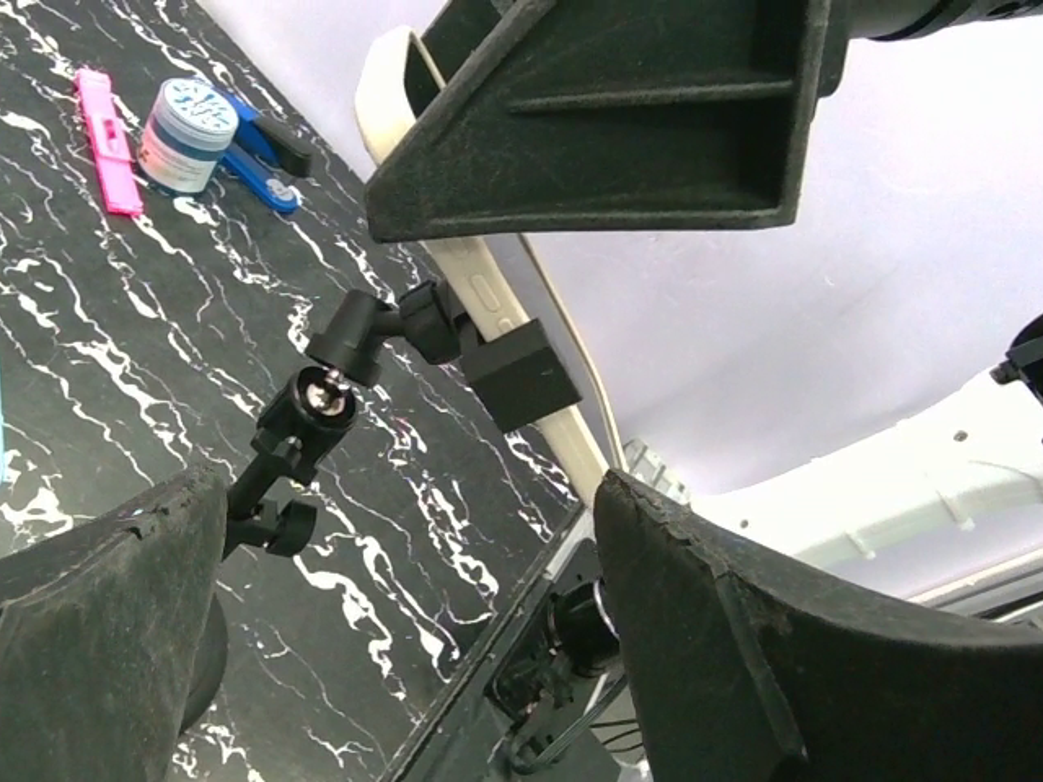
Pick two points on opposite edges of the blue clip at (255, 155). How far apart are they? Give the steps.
Real size: about 6.3 cm
Opposite edges: (239, 178), (278, 124)
Size in pixels = sqrt((278 - 239)^2 + (178 - 124)^2) = 67 px
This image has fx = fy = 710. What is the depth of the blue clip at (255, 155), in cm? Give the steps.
Depth = focal length * real size / size in pixels = 710 * 6.3 / 67 = 66.8 cm
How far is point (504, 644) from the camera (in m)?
0.509
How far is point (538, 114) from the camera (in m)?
0.130
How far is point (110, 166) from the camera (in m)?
0.558
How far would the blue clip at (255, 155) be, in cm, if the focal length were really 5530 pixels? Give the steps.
Depth = focal length * real size / size in pixels = 5530 * 6.3 / 67 = 520.0 cm
